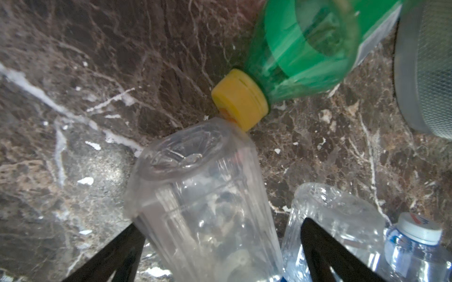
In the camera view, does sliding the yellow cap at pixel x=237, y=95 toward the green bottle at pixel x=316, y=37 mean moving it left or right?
right
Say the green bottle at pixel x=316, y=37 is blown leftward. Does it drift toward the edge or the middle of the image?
the middle
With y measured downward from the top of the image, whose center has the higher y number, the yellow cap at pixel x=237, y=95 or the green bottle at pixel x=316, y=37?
the yellow cap
